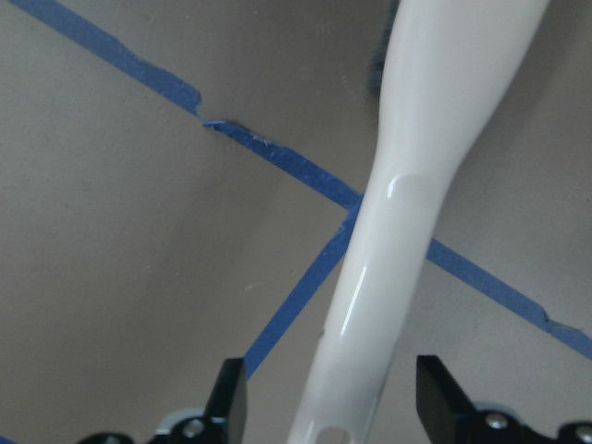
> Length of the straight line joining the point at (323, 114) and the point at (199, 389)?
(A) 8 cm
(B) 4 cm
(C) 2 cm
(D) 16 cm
(D)
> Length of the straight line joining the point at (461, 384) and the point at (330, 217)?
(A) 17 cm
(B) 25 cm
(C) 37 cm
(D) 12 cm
(D)
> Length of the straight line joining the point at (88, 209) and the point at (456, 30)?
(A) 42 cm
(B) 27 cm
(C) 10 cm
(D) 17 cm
(D)
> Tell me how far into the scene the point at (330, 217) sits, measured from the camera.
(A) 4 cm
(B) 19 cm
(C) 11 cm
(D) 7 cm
(B)
